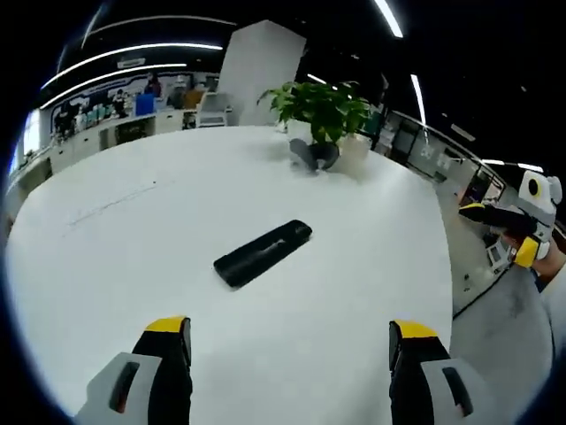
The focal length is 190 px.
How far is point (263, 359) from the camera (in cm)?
14.1
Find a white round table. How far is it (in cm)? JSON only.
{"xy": [177, 212], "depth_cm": 26.7}
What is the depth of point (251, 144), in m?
0.654
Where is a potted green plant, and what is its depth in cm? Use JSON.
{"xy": [323, 111], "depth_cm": 48.4}
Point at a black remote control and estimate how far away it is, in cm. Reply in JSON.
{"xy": [263, 253], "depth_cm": 23.2}
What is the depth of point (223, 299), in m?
0.180
